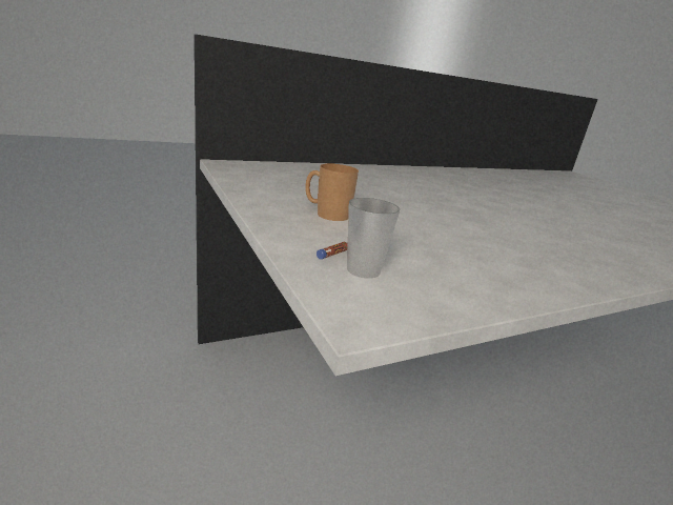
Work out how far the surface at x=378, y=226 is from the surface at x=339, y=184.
About 0.265 metres.
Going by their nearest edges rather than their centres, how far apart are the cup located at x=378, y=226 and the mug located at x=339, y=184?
About 0.188 metres.
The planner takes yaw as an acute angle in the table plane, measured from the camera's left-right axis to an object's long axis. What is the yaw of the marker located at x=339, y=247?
About 49 deg.
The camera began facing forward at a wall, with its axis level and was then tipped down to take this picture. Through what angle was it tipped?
About 23 deg.
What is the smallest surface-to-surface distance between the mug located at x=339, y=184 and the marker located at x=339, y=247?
About 0.139 metres.
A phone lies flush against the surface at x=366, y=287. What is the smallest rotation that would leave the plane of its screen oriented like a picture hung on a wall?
About 90 deg.
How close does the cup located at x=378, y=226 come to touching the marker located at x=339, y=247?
About 0.034 metres.
